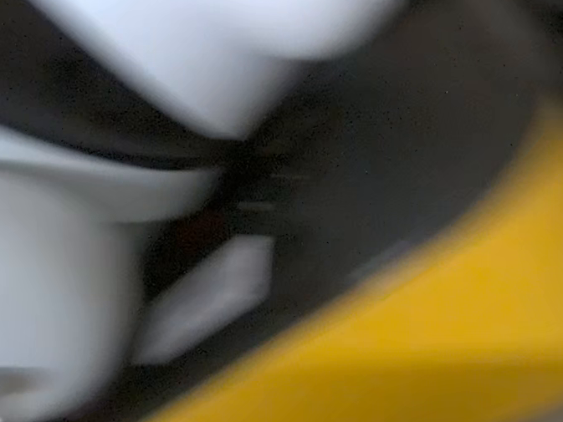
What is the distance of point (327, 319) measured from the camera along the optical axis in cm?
8.8

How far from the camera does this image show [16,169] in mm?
96

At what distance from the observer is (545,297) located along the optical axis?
0.084 metres

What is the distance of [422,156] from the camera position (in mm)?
91

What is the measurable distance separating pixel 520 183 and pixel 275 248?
0.043 m

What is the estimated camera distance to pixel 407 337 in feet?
0.288

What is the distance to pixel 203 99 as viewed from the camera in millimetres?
108

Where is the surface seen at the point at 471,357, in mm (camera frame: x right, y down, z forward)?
(31, 23, 88)

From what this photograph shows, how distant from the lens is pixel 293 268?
0.320 ft

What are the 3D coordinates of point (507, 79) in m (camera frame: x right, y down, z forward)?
(0.035, -0.018, 0.088)

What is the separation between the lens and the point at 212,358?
0.099 m

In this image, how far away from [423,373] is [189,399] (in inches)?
1.64

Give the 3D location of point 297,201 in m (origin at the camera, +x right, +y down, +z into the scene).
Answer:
(0.003, -0.001, 0.104)

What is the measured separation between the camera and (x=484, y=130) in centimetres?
8.6
